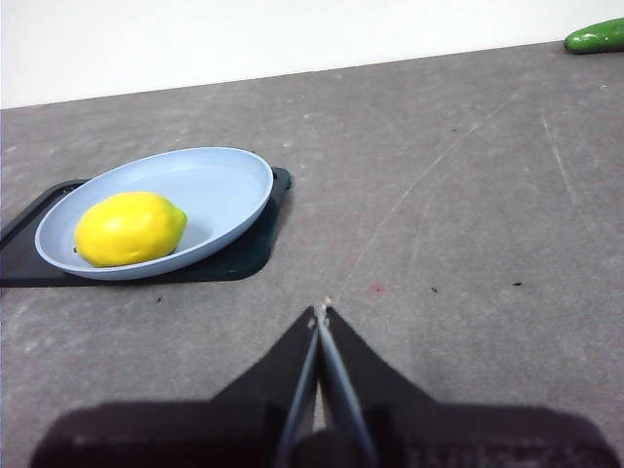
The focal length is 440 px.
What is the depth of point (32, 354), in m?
0.299
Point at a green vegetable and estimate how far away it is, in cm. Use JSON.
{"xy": [599, 38], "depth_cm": 61.2}
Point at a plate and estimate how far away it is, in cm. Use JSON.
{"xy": [219, 185], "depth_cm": 43.0}
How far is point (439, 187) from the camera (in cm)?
39.7
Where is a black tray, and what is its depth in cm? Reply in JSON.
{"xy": [244, 257], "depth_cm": 34.2}
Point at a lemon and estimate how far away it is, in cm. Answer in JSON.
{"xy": [131, 228], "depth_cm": 31.5}
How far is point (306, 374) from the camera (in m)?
0.096
